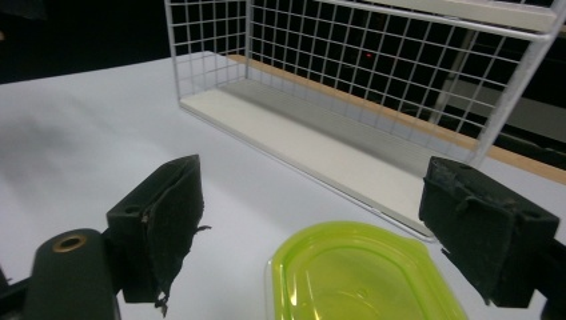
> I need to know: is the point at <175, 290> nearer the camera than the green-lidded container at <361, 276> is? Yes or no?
no
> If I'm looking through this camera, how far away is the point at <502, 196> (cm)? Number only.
6.9
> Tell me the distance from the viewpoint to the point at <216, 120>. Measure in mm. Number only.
414
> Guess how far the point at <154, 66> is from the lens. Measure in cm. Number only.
60.9
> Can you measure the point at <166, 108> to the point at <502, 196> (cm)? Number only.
46.3
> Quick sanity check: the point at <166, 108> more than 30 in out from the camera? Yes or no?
no
